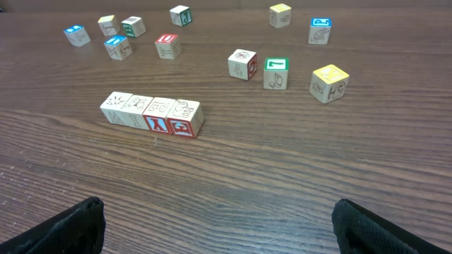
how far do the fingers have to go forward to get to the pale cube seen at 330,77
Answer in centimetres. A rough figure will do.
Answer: 19
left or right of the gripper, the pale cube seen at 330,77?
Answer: right
